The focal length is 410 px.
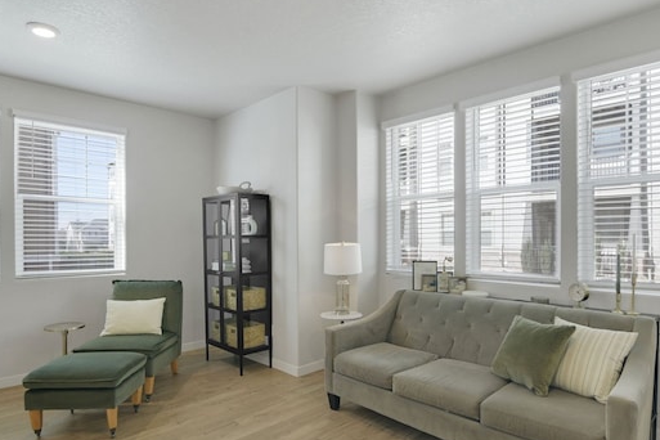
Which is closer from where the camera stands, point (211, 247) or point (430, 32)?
point (430, 32)

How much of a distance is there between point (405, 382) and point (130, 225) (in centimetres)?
342

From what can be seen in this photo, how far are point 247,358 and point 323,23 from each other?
3475 millimetres

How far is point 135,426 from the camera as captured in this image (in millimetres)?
2977

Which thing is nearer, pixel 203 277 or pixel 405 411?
pixel 405 411

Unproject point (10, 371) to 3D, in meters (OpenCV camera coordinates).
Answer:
(-2.91, 1.39, 3.82)

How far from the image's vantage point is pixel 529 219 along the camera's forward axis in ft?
10.9

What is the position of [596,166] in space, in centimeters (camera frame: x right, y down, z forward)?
(193, -38, 296)

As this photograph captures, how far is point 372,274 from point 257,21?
2.61 meters

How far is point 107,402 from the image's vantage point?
2.79m

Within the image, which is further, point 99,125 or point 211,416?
point 99,125

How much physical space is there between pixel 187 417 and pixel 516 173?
3.25 meters

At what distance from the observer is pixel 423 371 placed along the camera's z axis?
9.04 ft

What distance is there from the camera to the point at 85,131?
4.36 meters

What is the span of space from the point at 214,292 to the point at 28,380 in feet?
6.61

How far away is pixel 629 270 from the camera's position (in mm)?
2791

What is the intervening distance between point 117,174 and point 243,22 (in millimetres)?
2561

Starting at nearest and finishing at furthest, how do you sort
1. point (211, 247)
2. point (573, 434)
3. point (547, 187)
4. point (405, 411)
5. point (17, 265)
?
1. point (573, 434)
2. point (405, 411)
3. point (547, 187)
4. point (17, 265)
5. point (211, 247)

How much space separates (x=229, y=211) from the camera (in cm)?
437

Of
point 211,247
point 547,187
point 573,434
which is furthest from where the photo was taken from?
point 211,247

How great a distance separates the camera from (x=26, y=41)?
3.18 metres

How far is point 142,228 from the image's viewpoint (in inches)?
183

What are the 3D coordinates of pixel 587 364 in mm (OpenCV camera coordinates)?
(1462, 823, 2276)
